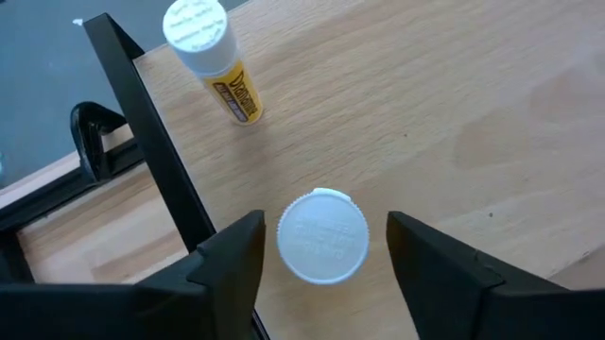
Where is the yellowish bottle seen at 213,51 relative to my fingertips, in my own frame? Give it in mm. left: 36, up: 58 and back: 3
